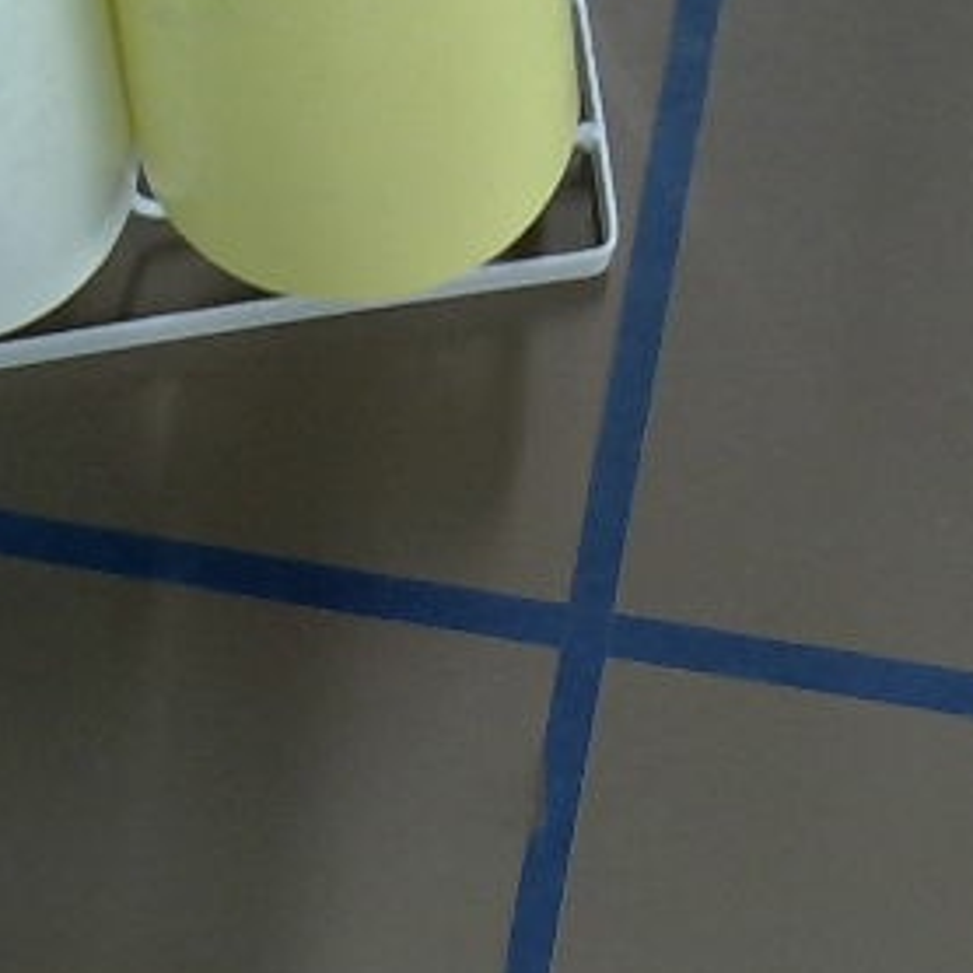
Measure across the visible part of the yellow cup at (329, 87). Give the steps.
Real span ≈ 7.0 cm
Edge pixels: (124, 87), (575, 87)
Apparent span = 575 - 124 = 451 px
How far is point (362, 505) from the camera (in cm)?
35.6
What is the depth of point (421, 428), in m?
0.36
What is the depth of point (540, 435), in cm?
35.5
